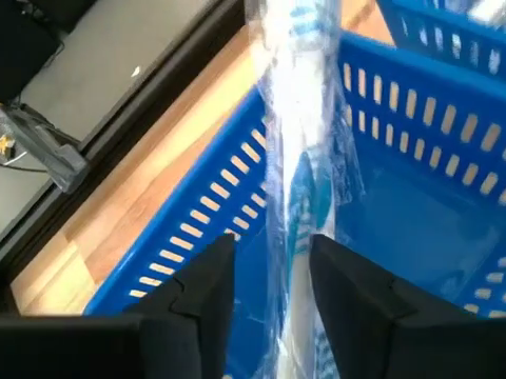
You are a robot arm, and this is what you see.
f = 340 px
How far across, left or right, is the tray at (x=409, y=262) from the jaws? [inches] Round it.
Approximately 2 inches right.

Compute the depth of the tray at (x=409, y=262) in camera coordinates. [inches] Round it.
The depth is 6 inches.

